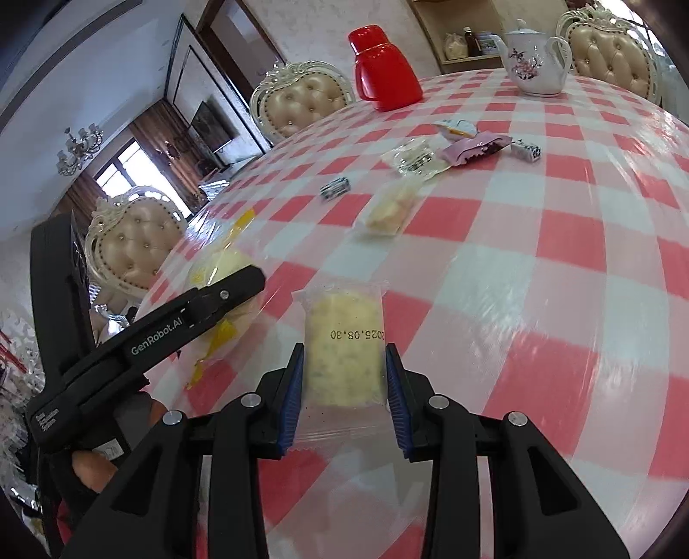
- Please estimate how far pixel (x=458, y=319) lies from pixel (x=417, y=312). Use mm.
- Around 27 mm, point to point.
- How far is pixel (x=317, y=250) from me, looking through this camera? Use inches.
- Roughly 10.1 in.
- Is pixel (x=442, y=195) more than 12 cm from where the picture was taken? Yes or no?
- Yes
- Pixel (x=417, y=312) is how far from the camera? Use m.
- Looks like 0.161 m.
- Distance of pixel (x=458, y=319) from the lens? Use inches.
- Looks like 5.7 in.
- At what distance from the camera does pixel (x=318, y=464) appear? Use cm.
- 12.2 cm.
